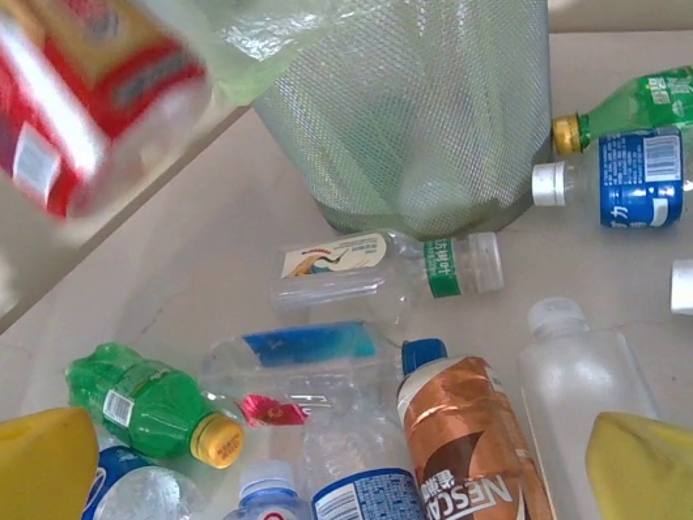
Q: Depth comparison between the point at (566, 188) and the point at (238, 217): which is farther?
A: The point at (238, 217).
Q: Depth comparison between the point at (301, 205) and the point at (296, 346): which is farther?
A: The point at (301, 205).
Q: Depth comparison between the point at (72, 476) and the brown coffee bottle near (468, 476): which is farther?
A: The brown coffee bottle near (468, 476).
Q: Depth comparison between the point at (408, 477) and the point at (590, 21): which is farther?
A: The point at (590, 21).
Q: I want to know how far the brown coffee bottle near (468, 476) is from the point at (408, 477). (Unit: cm)
A: 4 cm.
